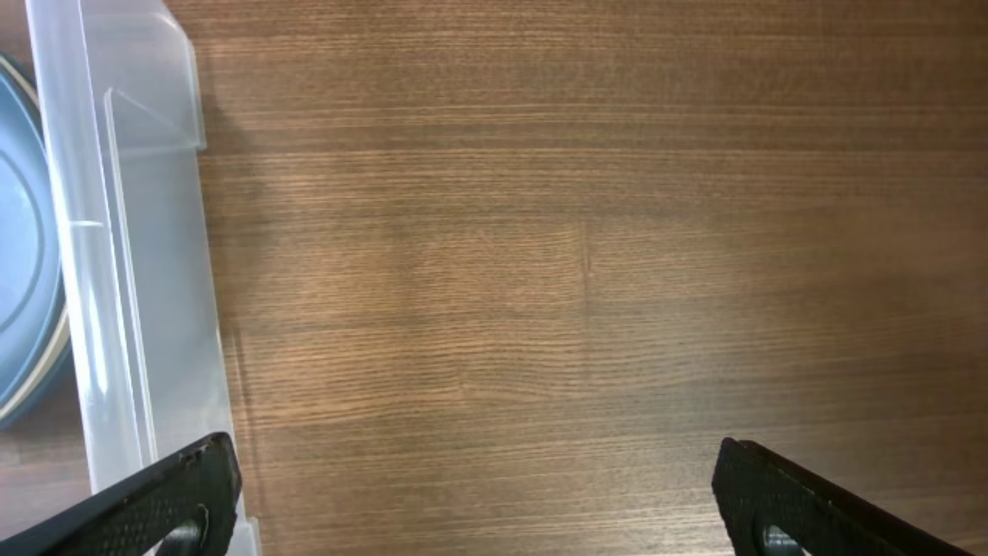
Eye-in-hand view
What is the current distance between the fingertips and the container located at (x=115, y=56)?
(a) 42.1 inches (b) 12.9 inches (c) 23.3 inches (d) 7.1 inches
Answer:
(d)
